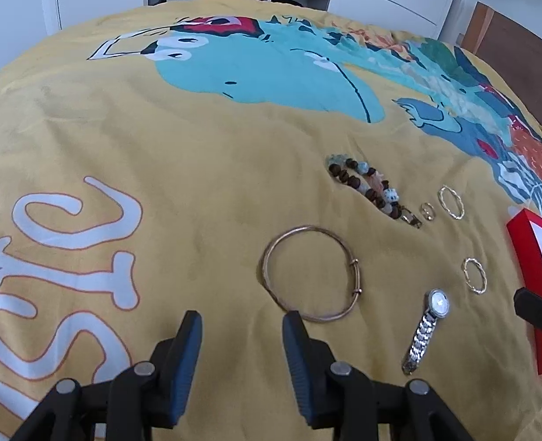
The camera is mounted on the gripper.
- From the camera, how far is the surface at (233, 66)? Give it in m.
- 0.324 m or so.
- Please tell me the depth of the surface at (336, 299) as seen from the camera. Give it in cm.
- Maybe 16.0 cm.
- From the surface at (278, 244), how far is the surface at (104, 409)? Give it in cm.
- It comes to 13.6 cm.
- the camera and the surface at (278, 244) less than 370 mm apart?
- yes
